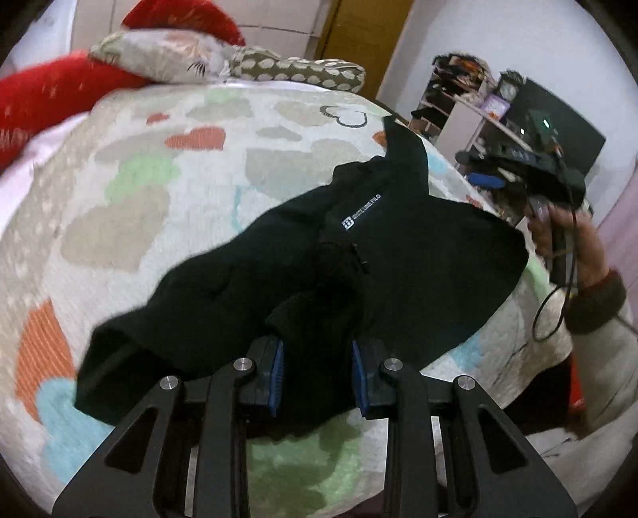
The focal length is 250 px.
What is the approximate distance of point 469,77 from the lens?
50.78 inches

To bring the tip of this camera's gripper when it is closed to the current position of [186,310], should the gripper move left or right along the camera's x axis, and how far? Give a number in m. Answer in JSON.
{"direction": "left", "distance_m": 0.073}

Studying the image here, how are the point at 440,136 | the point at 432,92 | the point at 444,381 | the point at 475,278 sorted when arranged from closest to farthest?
the point at 444,381 < the point at 475,278 < the point at 440,136 < the point at 432,92

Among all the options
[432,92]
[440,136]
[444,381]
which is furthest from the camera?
[432,92]

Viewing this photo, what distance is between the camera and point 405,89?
90.46 inches

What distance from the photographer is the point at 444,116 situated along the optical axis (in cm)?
169.0

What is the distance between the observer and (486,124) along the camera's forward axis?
45.45 inches

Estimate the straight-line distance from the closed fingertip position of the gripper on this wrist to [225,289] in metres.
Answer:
0.06

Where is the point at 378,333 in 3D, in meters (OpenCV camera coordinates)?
(0.041, 0.048, 0.153)

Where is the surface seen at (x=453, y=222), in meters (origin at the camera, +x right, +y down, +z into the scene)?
(0.163, -0.046, 0.257)

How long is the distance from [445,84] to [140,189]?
7.940 ft

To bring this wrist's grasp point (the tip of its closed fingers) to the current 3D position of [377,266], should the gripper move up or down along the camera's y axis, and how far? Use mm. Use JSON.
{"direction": "up", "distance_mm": 31}

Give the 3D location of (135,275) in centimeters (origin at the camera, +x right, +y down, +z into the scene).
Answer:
(-13.0, 1.1, 14.3)

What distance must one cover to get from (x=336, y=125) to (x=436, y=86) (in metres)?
2.13

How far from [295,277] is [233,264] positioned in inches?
1.59

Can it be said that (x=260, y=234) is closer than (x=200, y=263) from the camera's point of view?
No

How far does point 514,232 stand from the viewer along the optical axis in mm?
277

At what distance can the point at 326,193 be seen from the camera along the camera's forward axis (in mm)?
219

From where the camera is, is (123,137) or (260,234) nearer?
(260,234)

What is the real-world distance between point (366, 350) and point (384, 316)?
7.9cm

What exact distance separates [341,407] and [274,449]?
44 millimetres

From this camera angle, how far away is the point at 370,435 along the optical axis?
0.383 ft

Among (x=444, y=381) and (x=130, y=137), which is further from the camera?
(x=130, y=137)

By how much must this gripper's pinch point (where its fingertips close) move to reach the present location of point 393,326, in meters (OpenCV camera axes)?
(0.054, 0.010, 0.030)

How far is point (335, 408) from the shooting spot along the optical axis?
0.12 metres

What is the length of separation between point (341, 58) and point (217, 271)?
3.08 metres

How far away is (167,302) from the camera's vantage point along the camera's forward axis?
0.406ft
